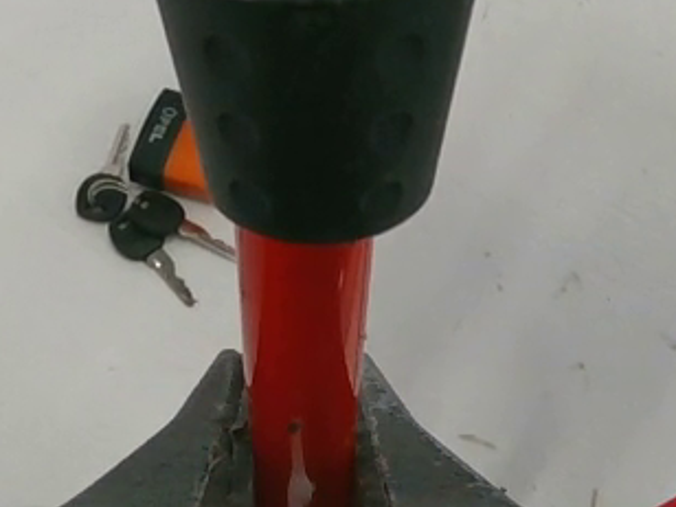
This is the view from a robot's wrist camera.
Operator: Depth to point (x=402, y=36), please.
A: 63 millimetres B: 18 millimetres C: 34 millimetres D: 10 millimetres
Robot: A
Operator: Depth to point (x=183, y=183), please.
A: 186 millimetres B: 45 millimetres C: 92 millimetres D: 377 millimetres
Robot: D
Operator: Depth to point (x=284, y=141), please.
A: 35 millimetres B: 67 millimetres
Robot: B
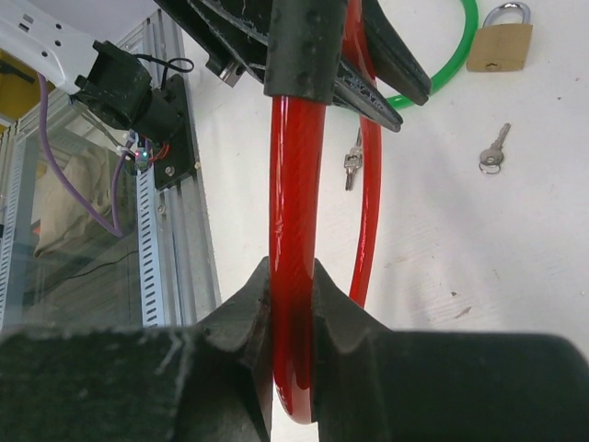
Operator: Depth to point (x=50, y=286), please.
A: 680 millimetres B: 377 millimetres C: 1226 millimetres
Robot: A
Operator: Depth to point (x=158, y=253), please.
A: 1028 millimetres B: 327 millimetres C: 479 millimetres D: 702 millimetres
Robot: C
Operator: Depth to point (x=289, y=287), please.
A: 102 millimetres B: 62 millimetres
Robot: A
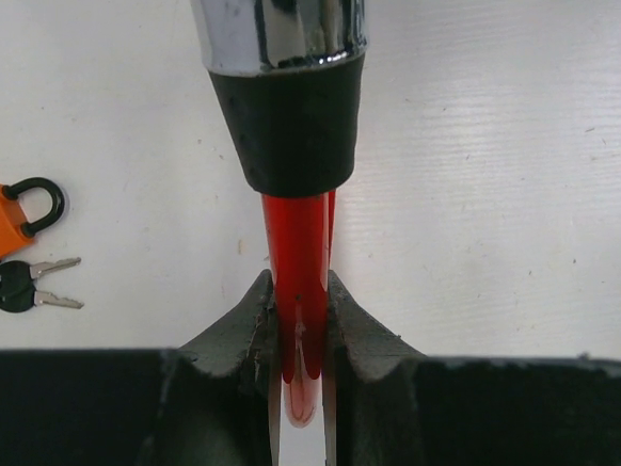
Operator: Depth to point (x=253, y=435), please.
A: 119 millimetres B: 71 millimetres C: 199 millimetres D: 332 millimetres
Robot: B
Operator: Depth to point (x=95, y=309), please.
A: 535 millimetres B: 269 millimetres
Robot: B
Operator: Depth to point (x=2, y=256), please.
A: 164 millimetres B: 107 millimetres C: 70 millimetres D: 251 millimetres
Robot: D
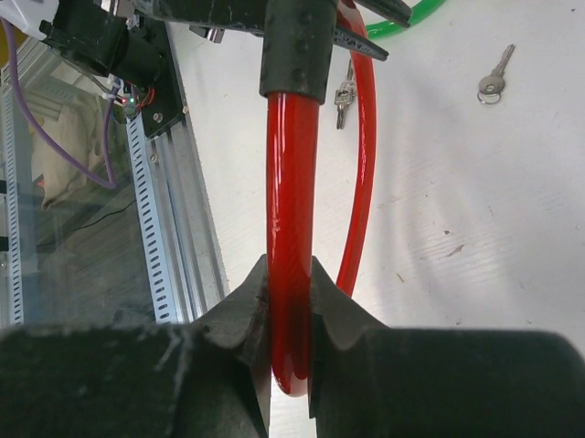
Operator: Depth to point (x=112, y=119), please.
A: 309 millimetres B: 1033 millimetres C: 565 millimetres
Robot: C
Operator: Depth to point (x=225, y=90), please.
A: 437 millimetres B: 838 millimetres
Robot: A
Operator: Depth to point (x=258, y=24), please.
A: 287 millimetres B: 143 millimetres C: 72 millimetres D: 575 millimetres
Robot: B
